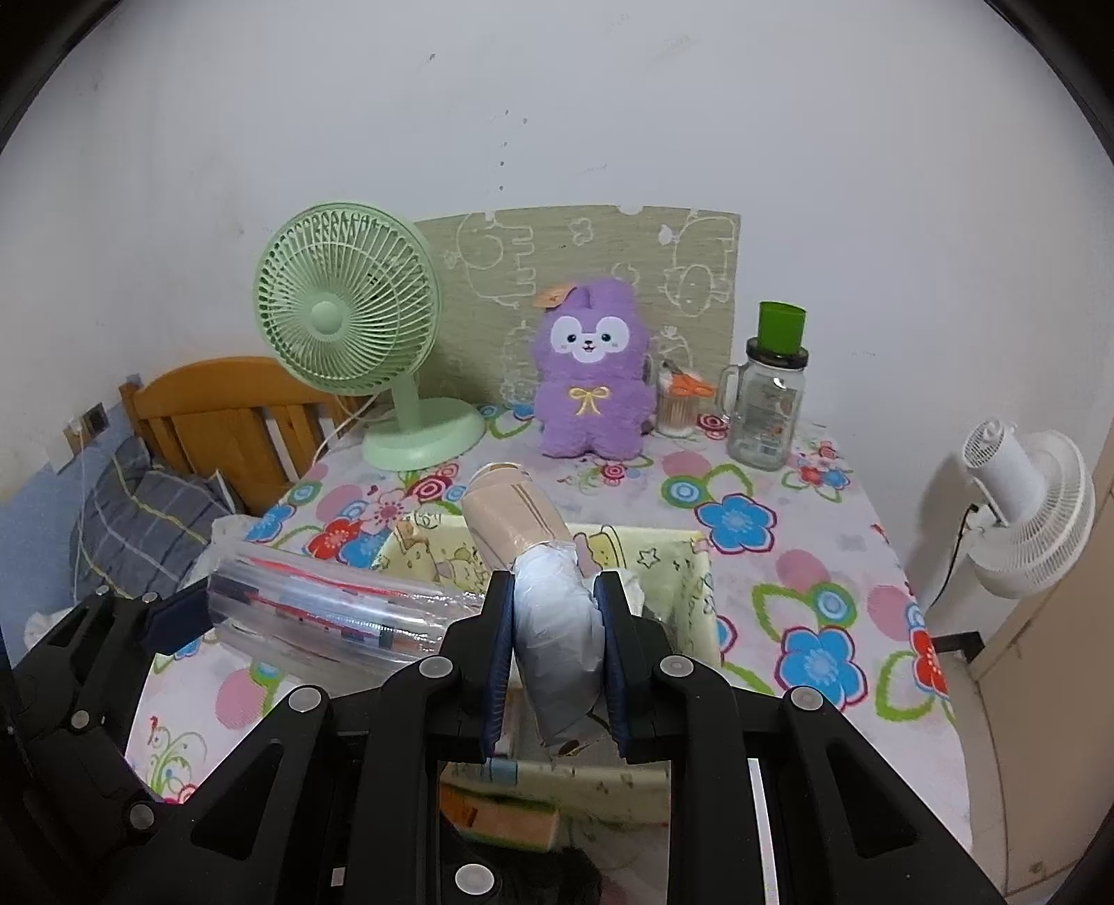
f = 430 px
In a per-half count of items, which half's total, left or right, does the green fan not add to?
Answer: Right
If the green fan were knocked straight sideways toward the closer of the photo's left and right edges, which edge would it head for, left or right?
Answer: Left
